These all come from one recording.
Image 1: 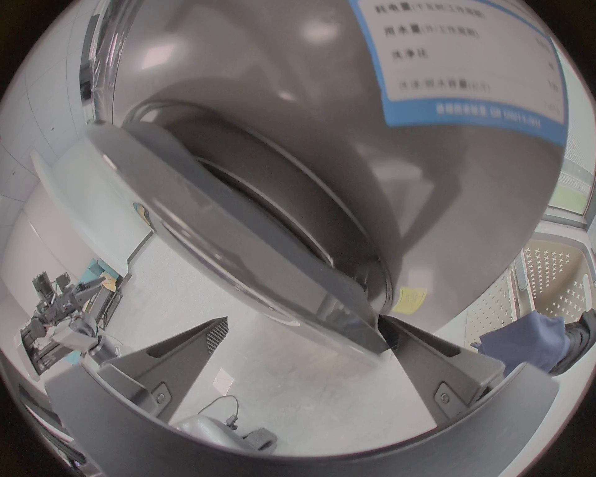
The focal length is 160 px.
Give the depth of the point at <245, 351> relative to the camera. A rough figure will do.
~581 mm

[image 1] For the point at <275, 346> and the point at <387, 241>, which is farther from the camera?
the point at <275, 346>

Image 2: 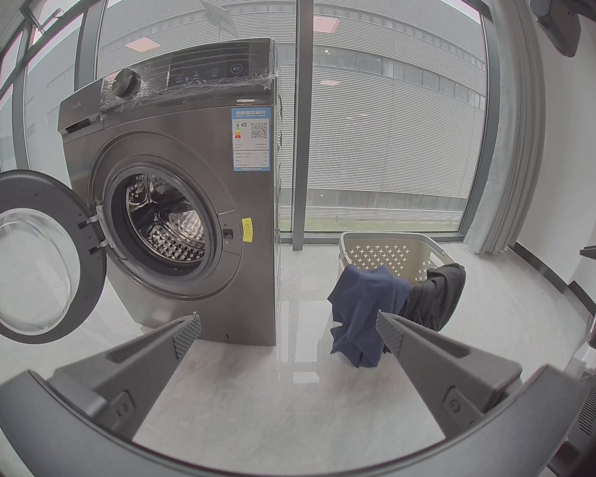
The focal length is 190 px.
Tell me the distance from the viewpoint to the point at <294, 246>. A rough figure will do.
~1164 mm

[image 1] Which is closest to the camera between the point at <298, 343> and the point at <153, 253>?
the point at <298, 343>

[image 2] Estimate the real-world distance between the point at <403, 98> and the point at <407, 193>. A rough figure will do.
~632 mm

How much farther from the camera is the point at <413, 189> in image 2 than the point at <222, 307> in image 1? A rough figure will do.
399 mm

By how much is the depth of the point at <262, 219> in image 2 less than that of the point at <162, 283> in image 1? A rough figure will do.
857 mm

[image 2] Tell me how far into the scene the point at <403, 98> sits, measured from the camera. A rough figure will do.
~890 mm

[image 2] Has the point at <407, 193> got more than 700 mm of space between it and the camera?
yes

